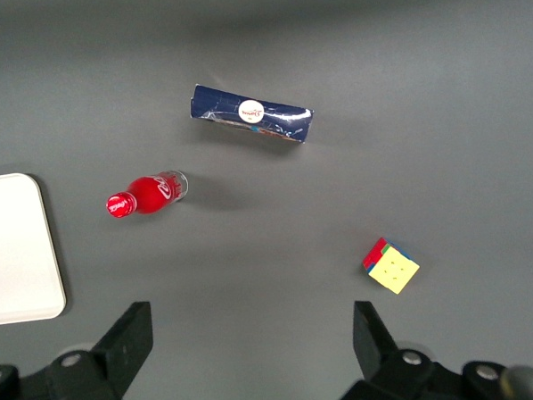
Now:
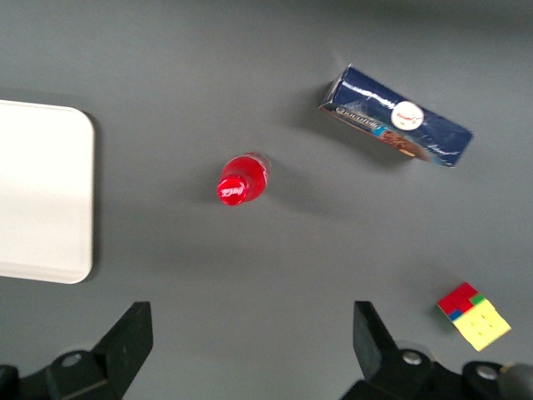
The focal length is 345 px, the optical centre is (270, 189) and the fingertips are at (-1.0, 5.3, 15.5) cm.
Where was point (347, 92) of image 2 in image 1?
[199, 106]
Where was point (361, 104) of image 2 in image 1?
[212, 113]
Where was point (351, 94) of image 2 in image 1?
[202, 106]
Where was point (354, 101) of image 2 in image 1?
[206, 111]
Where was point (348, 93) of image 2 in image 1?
[200, 106]
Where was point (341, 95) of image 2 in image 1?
[196, 109]
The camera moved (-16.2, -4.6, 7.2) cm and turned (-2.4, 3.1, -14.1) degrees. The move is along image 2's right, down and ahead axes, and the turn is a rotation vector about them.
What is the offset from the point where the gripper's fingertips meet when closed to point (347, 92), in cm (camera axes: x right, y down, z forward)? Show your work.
Match in image 1: (199, 106)
Lens distortion: small
With the camera's turn undone = (199, 106) rotated by (2.4, -3.1, 14.1) degrees = (203, 72)
Shift in x = 203 − 347 = -144 px
Pixels from centre = 203 − 270 = -67 px
Depth = (focal length × move right − pixels from centre × move ahead) / shift = (345 × (-16.2) − (-67) × 7.2) / (-144) = (-5589 − (-482.4)) / (-144) = -5106.6 / (-144) = 35.5 cm
Right of the camera = (x − centre x) × depth / focal length = (347 − 270) × 35.5 / 345 = 7.9 cm
Down from the camera = (y − centre y) × depth / focal length = (92 − 189) × 35.5 / 345 = -10.0 cm
Offset = (right, down, depth) − fingertips = (7.9, -10.0, 35.5) − (-1.0, 5.3, 15.5) = (8.9, -15.3, 20.0) cm
Would the fingertips close on that exact spot? no
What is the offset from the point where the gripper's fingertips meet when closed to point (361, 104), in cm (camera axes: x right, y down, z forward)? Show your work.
Match in image 1: (212, 113)
Lens distortion: small
With the camera's turn undone = (212, 113) rotated by (2.4, -3.1, 14.1) degrees = (215, 83)
Shift in x = 215 − 361 = -146 px
Pixels from centre = 215 − 270 = -55 px
Depth = (focal length × move right − pixels from centre × move ahead) / shift = (345 × (-16.2) − (-55) × 7.2) / (-146) = (-5589 − (-396)) / (-146) = -5193 / (-146) = 35.6 cm
Right of the camera = (x − centre x) × depth / focal length = (361 − 270) × 35.6 / 345 = 9.4 cm
Down from the camera = (y − centre y) × depth / focal length = (104 − 189) × 35.6 / 345 = -8.8 cm
Offset = (right, down, depth) − fingertips = (9.4, -8.8, 35.6) − (-1.0, 5.3, 15.5) = (10.4, -14.1, 20.1) cm
Would the fingertips close on that exact spot? no
